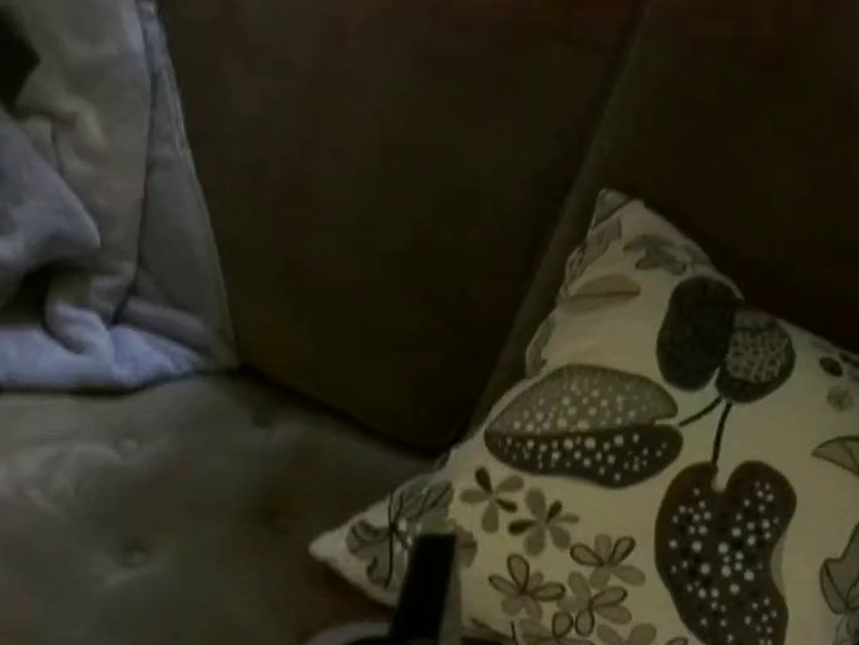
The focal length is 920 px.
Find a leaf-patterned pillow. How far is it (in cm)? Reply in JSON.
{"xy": [674, 501], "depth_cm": 65.0}
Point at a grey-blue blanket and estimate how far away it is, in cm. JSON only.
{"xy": [44, 287], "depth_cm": 87.2}
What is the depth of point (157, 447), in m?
0.854
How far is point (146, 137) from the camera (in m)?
0.829
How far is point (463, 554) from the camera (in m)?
0.679
